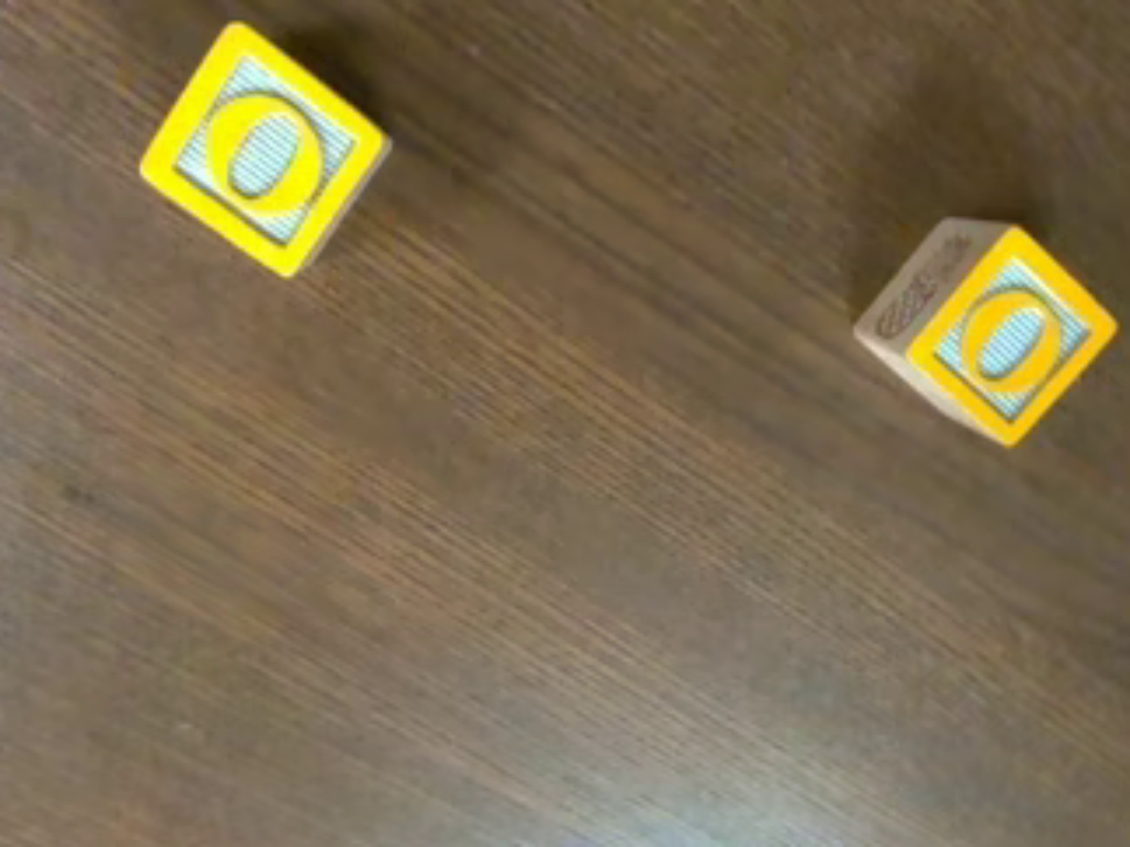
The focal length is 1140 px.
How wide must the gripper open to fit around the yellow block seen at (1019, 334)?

Best guess: 3.0 cm.

